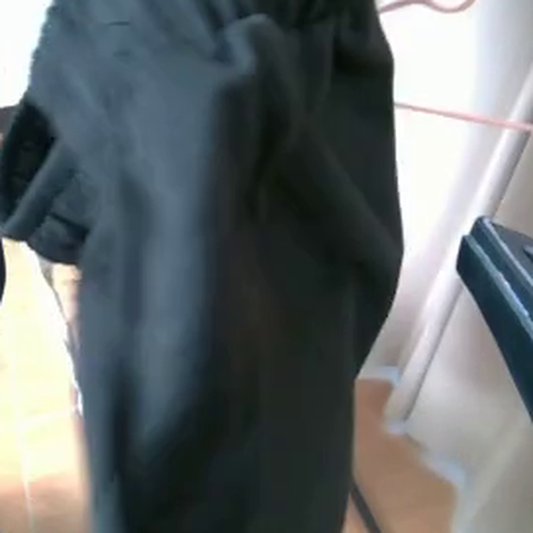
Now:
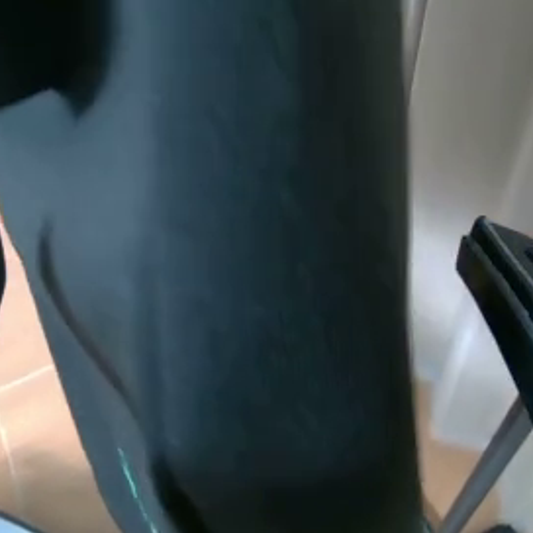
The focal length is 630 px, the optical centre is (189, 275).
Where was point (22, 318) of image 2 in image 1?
[58, 352]
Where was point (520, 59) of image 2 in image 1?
out of view
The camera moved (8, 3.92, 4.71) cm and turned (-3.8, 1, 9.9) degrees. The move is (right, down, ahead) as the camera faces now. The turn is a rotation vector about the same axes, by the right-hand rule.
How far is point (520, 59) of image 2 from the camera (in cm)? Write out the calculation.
Same point in image 1: out of view, so can't triangulate
Estimated depth ≈ 74.0 cm
